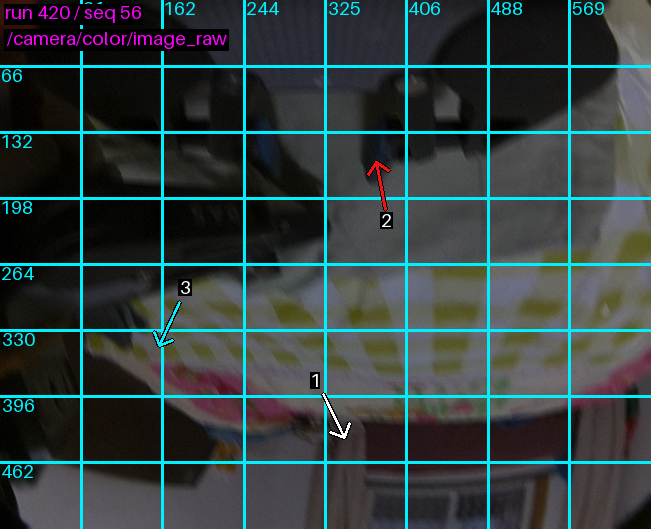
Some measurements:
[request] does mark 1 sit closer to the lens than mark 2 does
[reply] Nope
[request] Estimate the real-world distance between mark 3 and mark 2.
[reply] About 777 mm
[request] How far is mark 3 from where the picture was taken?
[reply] About 685 mm
